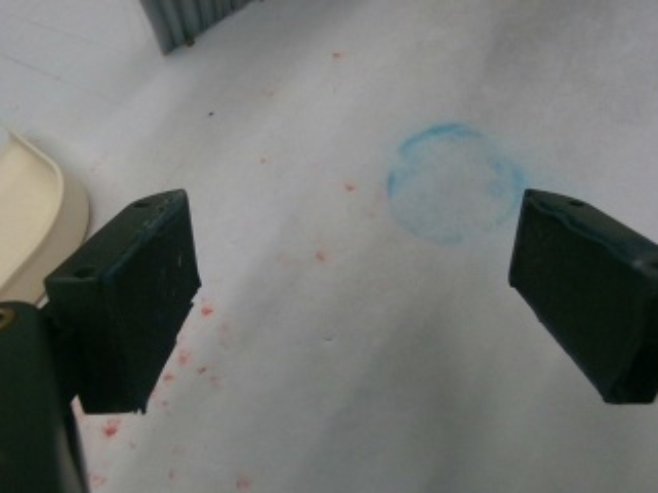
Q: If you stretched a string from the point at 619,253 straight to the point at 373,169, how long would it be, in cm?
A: roughly 10.3 centimeters
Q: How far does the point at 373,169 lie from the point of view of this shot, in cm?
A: 16.7 centimeters from the camera.
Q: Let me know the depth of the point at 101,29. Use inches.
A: Maybe 10.7 inches.
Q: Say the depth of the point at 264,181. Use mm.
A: The point at 264,181 sits about 180 millimeters away.
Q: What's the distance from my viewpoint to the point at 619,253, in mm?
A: That's 74 millimeters.
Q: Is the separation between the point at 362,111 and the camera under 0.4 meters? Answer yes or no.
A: Yes.
